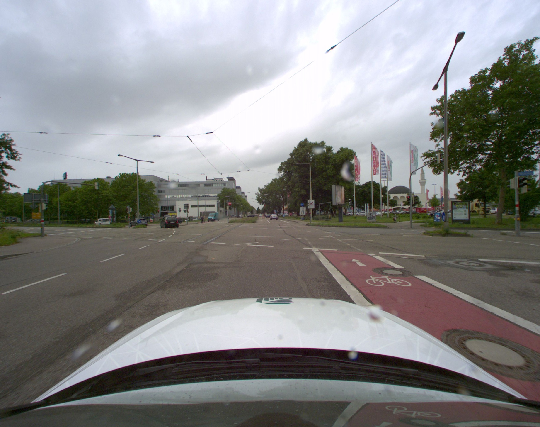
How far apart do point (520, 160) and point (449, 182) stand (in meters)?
13.7

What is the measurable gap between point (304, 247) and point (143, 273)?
6458 millimetres

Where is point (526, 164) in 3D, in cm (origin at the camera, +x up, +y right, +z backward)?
(423, 2230, -1897)

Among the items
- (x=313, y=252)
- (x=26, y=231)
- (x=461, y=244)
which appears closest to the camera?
(x=313, y=252)

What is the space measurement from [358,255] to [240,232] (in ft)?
40.5

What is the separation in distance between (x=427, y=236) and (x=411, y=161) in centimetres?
2638

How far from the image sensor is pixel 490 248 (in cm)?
868

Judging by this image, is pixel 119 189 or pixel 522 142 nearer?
pixel 522 142

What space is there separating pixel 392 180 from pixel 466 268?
39.1m

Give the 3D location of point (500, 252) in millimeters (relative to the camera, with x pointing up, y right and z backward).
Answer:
(-1376, 8188, -7777)

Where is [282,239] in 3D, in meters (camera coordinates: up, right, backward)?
(-1.54, 0.74, -13.22)

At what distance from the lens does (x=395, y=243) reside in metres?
10.6

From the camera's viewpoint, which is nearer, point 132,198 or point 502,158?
point 502,158

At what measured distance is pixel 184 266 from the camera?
674 centimetres

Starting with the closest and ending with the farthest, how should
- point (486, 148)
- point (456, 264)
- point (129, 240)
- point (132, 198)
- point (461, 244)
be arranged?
point (456, 264), point (461, 244), point (129, 240), point (486, 148), point (132, 198)

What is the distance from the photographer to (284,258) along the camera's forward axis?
757 centimetres

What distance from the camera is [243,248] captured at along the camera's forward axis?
32.6 feet

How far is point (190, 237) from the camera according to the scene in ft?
52.0

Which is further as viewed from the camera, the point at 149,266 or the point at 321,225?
the point at 321,225

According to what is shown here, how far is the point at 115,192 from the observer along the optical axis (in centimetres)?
6500

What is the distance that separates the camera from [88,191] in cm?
5969

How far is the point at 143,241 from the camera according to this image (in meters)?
14.5

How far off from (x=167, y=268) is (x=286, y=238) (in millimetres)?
8014
